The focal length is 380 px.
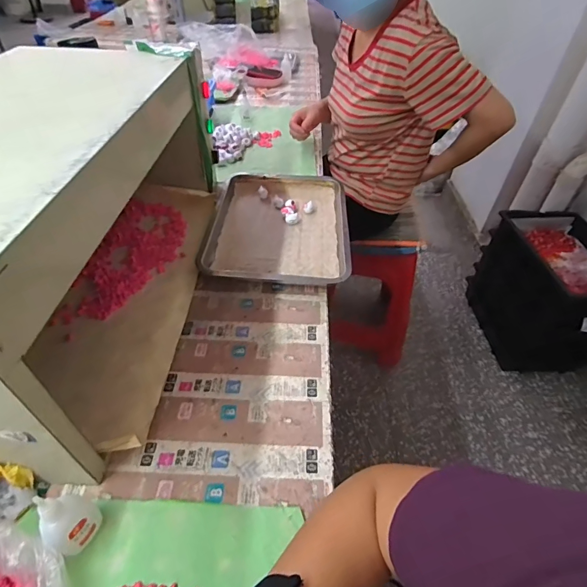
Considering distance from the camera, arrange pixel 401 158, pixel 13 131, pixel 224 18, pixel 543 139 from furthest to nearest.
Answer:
pixel 224 18, pixel 543 139, pixel 401 158, pixel 13 131

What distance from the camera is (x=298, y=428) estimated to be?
18.27 inches

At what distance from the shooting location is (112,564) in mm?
364

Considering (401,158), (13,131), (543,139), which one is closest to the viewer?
(13,131)

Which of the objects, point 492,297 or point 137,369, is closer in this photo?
point 137,369

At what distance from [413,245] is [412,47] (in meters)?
0.481

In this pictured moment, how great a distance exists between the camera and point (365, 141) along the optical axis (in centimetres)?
88.7

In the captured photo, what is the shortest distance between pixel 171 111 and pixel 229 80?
0.451 m

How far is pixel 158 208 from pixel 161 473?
0.539 metres

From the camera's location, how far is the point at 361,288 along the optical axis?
162.8 cm

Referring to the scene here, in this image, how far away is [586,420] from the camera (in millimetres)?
1129

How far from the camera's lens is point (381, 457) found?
1.127 metres

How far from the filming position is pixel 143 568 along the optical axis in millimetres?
364

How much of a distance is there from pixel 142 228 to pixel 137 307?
0.695 ft

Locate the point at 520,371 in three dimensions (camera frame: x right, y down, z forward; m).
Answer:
(0.765, 0.263, 1.273)

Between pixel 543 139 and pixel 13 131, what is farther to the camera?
pixel 543 139

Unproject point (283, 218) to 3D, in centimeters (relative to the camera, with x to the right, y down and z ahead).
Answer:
(-2.0, -15.6, 78.0)

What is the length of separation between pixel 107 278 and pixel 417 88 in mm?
686

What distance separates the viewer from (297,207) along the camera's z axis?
2.646ft

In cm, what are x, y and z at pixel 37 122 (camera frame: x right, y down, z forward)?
(-29.4, -19.7, 43.4)

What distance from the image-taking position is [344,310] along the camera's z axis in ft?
5.380

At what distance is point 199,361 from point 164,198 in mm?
410

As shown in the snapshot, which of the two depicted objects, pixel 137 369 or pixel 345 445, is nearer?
pixel 137 369
